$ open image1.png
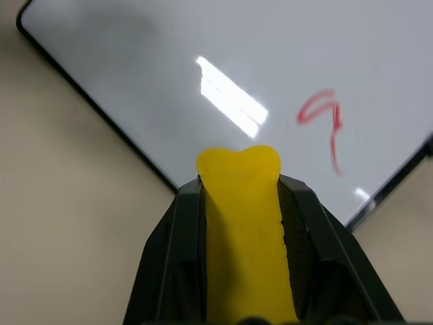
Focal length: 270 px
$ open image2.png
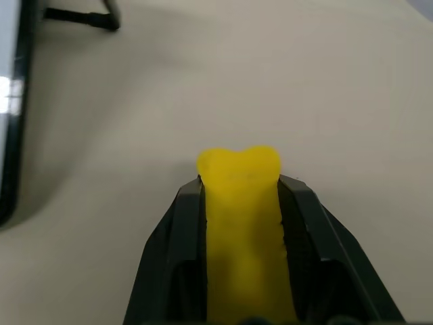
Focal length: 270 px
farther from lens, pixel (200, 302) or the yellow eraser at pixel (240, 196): the yellow eraser at pixel (240, 196)
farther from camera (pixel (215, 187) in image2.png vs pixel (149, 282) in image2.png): pixel (215, 187) in image2.png
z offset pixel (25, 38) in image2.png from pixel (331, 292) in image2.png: 0.030 m
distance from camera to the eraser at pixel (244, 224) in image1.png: 0.087 m
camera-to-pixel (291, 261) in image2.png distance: 0.075 m
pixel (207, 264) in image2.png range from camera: 0.079 m
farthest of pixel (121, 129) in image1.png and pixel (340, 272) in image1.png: pixel (121, 129) in image1.png
